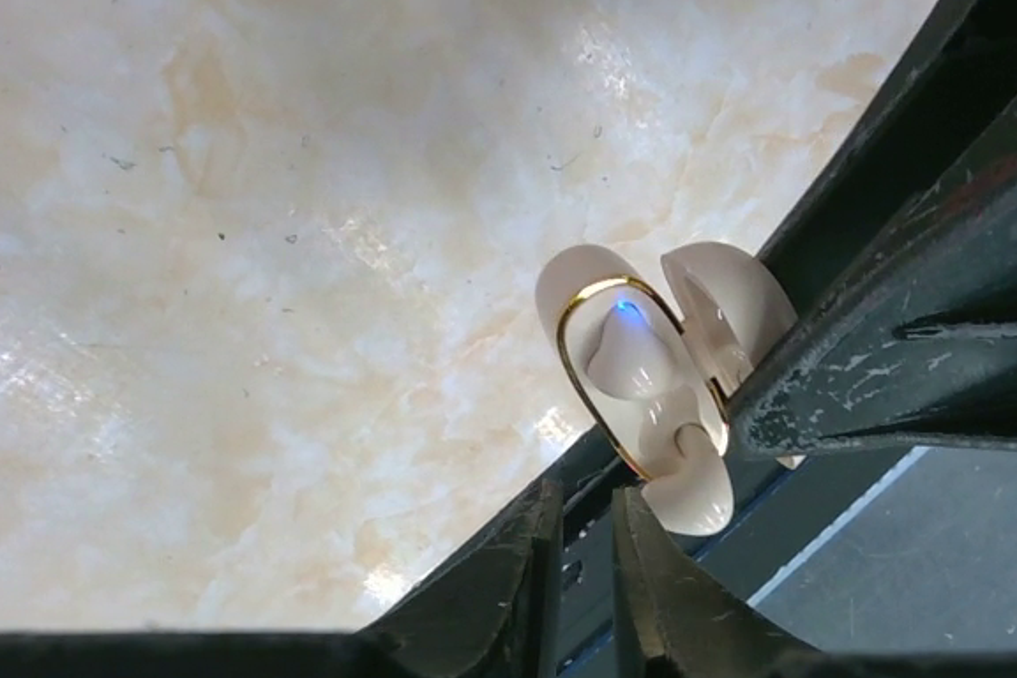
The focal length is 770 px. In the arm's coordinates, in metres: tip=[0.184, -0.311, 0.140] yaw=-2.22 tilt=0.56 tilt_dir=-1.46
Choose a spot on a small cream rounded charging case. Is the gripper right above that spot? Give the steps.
Small cream rounded charging case: pixel (659, 364)
Where the gripper would land: (420, 297)
Offset right in the picture ≈ 0.015 m
Offset up in the picture ≈ 0.029 m (measured parallel to the ground, though from here the point appears below the landing spot)
Picture right, in the arm's axes = (cos(yaw), sin(yaw)) = (cos(-2.22), sin(-2.22)) = (-0.605, -0.797)
Picture up, in the arm's axes = (-sin(yaw), cos(yaw)) = (0.797, -0.605)
Move = offset right · picture right + offset up · picture up = 0.015 · (-0.605, -0.797) + 0.029 · (0.797, -0.605) = (0.014, -0.030) m
New position = tip + move = (0.184, -0.311) + (0.014, -0.030) = (0.198, -0.341) m
Length of the move = √(0.014² + (-0.030)²) = 0.033 m
Lined up (within 0.02 m)? 0.033 ≥ 0.02, so no
